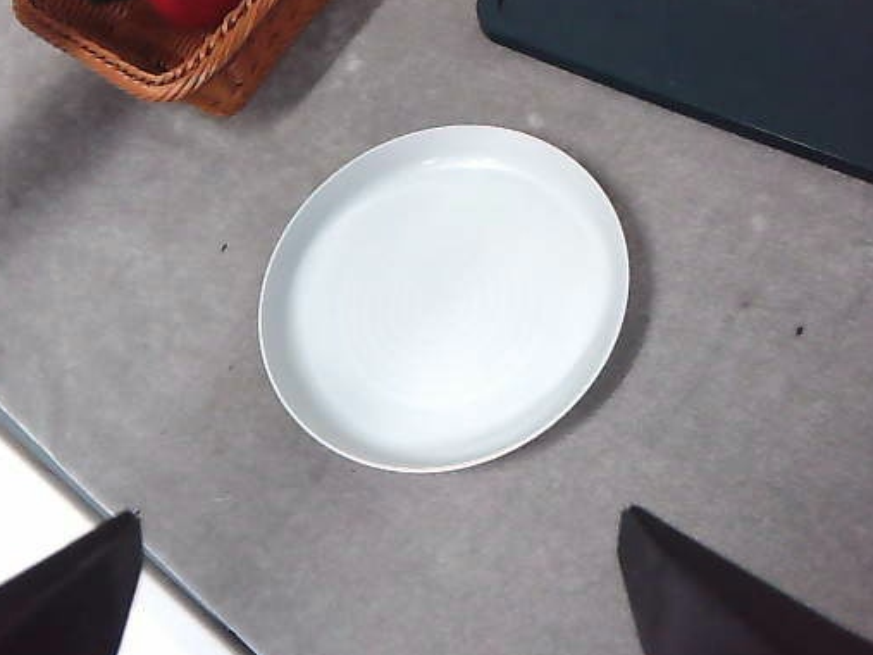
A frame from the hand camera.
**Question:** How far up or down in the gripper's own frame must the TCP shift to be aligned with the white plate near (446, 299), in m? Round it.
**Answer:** Down by 0.05 m

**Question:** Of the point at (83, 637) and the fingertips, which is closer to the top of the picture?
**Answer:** The fingertips

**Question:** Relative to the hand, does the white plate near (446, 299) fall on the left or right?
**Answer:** Right

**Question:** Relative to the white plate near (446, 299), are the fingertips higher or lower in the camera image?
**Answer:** Lower

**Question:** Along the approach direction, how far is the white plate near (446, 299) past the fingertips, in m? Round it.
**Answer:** ~0.27 m

